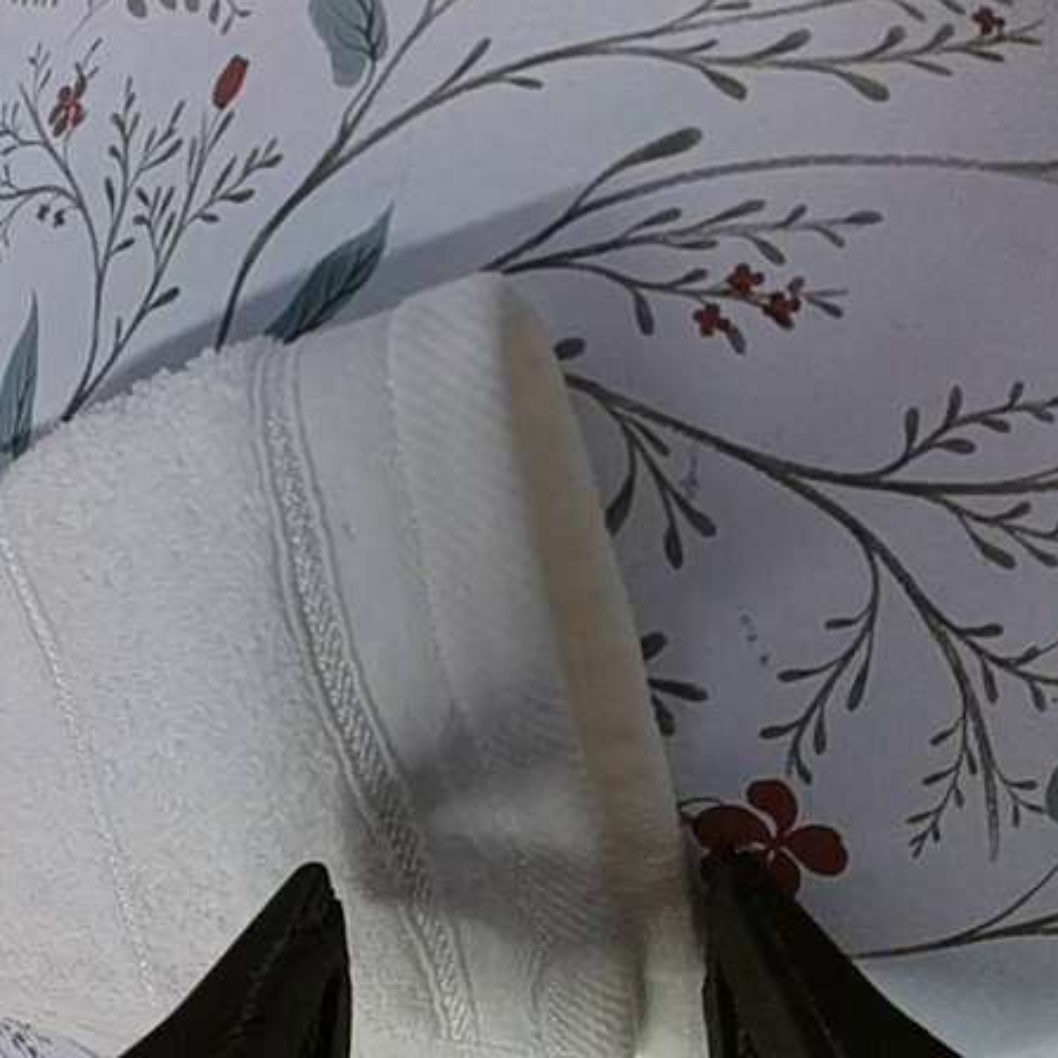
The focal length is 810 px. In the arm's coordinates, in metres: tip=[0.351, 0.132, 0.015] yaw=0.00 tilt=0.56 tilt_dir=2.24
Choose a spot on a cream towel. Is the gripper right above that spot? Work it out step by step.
Cream towel: pixel (287, 609)
Going straight down, the gripper lands at: (526, 897)
Offset right in the picture ≈ -0.028 m
Offset up in the picture ≈ 0.038 m
Picture right, in the arm's axes = (cos(yaw), sin(yaw)) = (cos(0.00), sin(0.00)) = (1.000, 0.000)
Picture up, in the arm's axes = (-sin(yaw), cos(yaw)) = (0.000, 1.000)
Move = offset right × picture right + offset up × picture up = -0.028 × (1.000, 0.000) + 0.038 × (0.000, 1.000) = (-0.028, 0.038) m
Target = tip + move = (0.351, 0.132) + (-0.028, 0.038) = (0.323, 0.170) m
Distance to move = √((-0.028)² + 0.038²) = 0.047 m
Lined up (within 0.02 m)? 0.047 ≥ 0.02, so no
